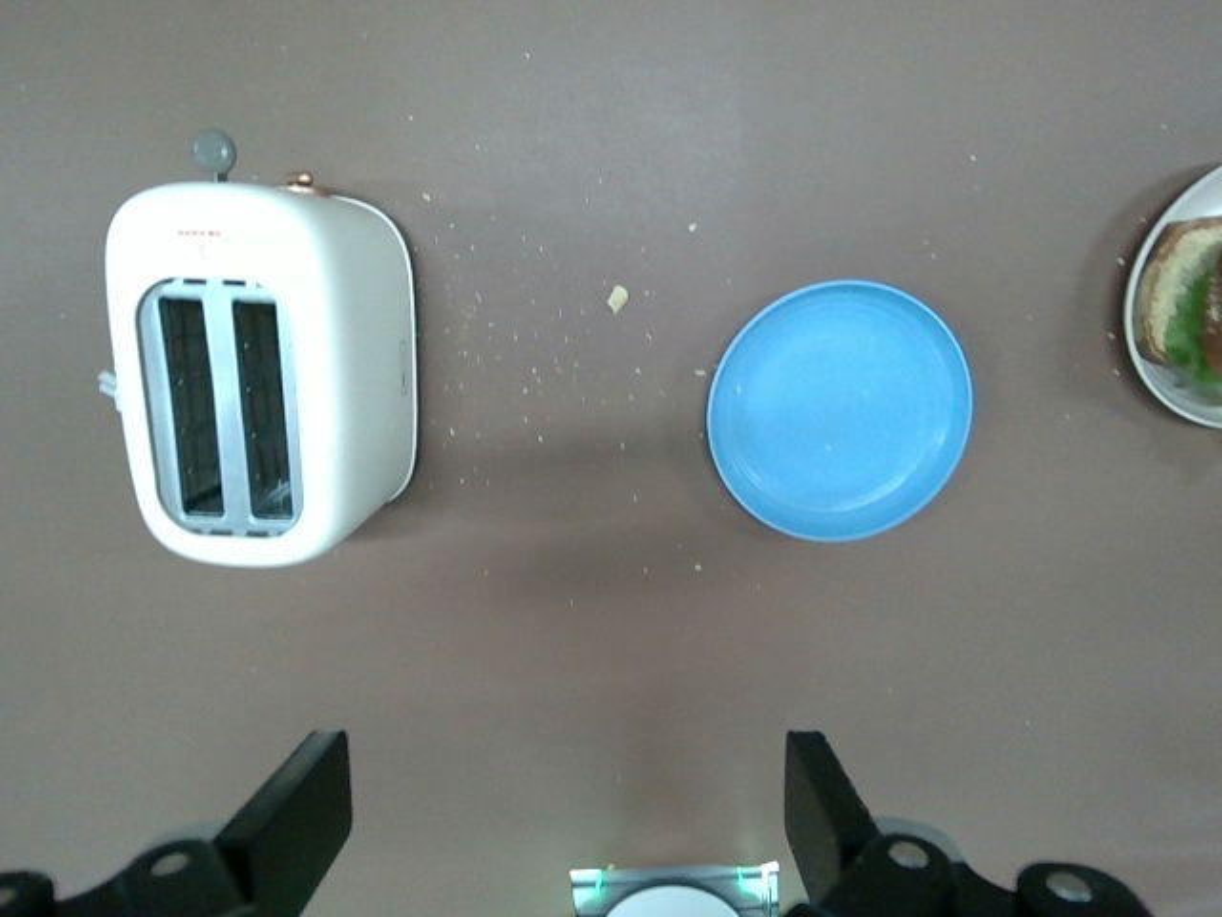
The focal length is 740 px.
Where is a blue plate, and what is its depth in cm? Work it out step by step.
Location: (842, 386)
Edges: (709, 410), (970, 410)
Size in pixels = 970 − 709 = 261 px
True size ≈ 19.6 cm
Depth = focal length × true size ÷ size in pixels = 740 × 19.6 ÷ 261 = 55.6 cm
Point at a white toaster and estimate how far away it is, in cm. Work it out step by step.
Location: (260, 300)
Edges: (252, 186), (267, 566)
Size in pixels = √((267 − 252)² + (566 − 186)²) = 380 px
True size ≈ 21.7 cm
Depth = focal length × true size ÷ size in pixels = 740 × 21.7 ÷ 380 = 42.3 cm
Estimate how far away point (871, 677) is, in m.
0.638
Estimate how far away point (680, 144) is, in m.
0.530
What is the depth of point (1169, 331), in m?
0.531
